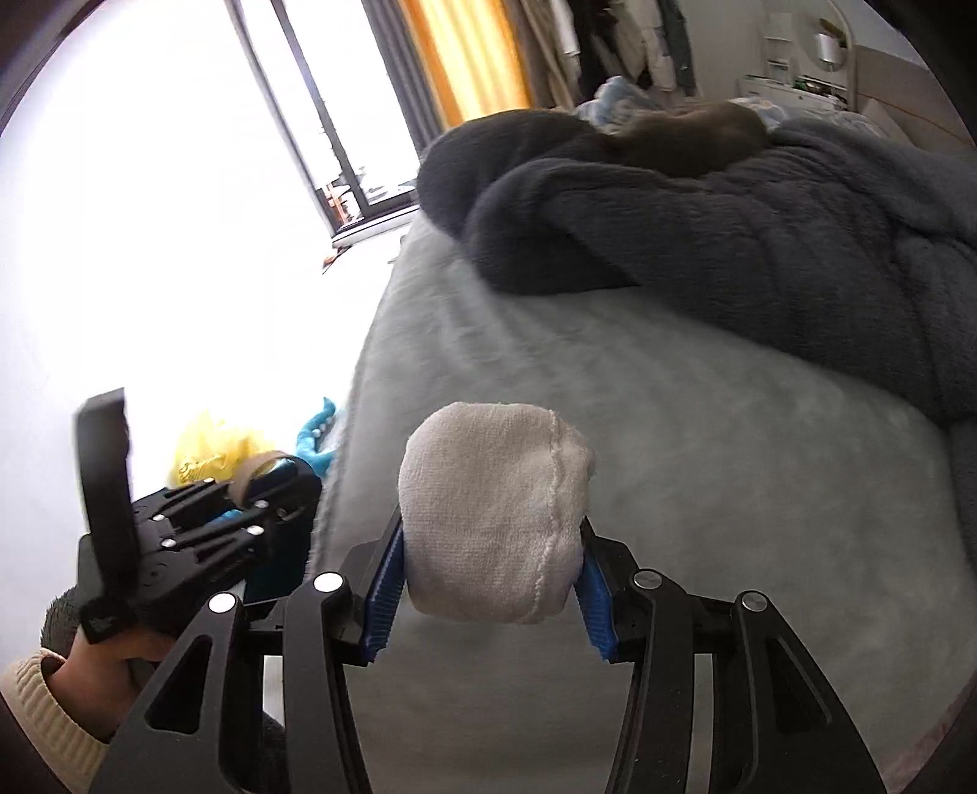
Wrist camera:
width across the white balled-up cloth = 5.2 cm
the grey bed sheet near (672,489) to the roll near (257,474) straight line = 23.7 cm
